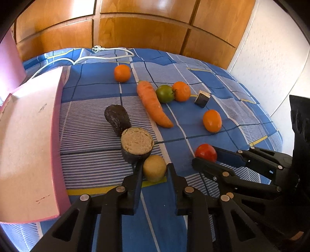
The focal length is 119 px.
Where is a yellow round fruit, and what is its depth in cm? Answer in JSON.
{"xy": [154, 167], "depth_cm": 10.7}
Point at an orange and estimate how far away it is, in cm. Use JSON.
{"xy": [181, 91], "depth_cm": 20.0}
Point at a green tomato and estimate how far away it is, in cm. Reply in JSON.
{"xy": [165, 93], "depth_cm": 18.9}
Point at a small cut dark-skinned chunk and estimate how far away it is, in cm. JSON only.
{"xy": [202, 99], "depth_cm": 20.8}
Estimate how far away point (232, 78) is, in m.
0.452
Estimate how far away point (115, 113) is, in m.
0.126
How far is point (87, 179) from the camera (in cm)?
10.6
